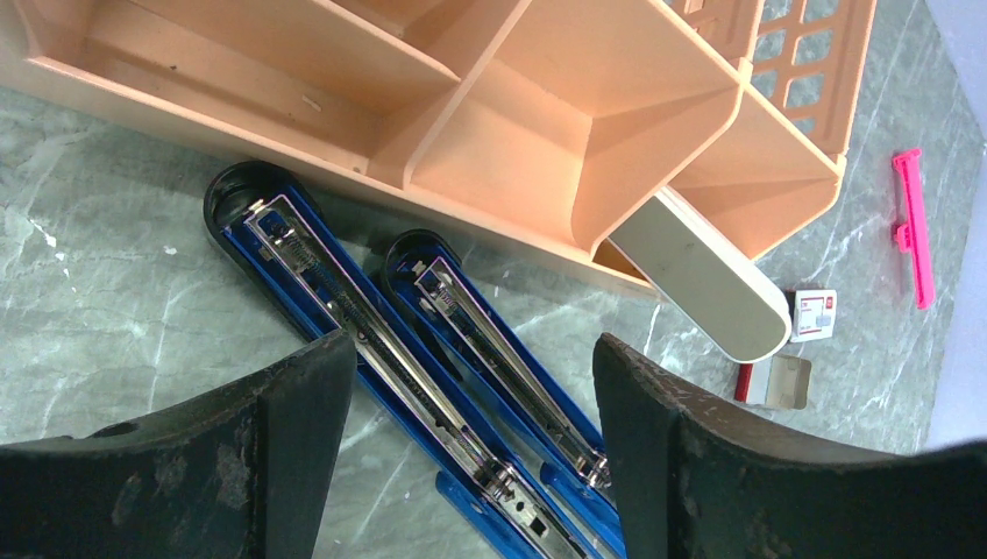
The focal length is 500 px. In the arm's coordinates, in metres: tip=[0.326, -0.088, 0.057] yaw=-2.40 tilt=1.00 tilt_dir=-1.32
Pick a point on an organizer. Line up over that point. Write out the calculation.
Organizer: at (505, 117)
Spot straight below the gripper: (415, 327)
Error right in the image ≈ 0.029 m
Error up in the image ≈ 0.075 m
Image right, in the arm's axes = (cos(yaw), sin(yaw)) = (cos(-2.40), sin(-2.40)) = (-0.737, -0.675)
Image up, in the arm's axes = (-sin(yaw), cos(yaw)) = (0.675, -0.737)
Move = error right × image right + error up × image up = 0.029 × (-0.737, -0.675) + 0.075 × (0.675, -0.737) = (0.029, -0.075) m
Goal = tip + move = (0.326, -0.088) + (0.029, -0.075) = (0.355, -0.163) m
Distance to move = √(0.029² + (-0.075)²) = 0.080 m
Lined up before moving (within 0.02 m)? 0.080 ≥ 0.02, so no
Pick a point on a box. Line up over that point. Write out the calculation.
Box: at (772, 381)
Spot straight below the gripper: (415, 327)
Error right in the image ≈ 0.278 m
Error up in the image ≈ -0.059 m
Image right, in the arm's axes = (cos(yaw), sin(yaw)) = (cos(-2.40), sin(-2.40)) = (-0.737, -0.675)
Image up, in the arm's axes = (-sin(yaw), cos(yaw)) = (0.675, -0.737)
Move = error right × image right + error up × image up = 0.278 × (-0.737, -0.675) + (-0.059) × (0.675, -0.737) = (-0.245, -0.144) m
Goal = tip + move = (0.326, -0.088) + (-0.245, -0.144) = (0.081, -0.232) m
Distance to move = √((-0.245)² + (-0.144)²) = 0.284 m
Lined up before moving (within 0.02 m)? 0.284 ≥ 0.02, so no
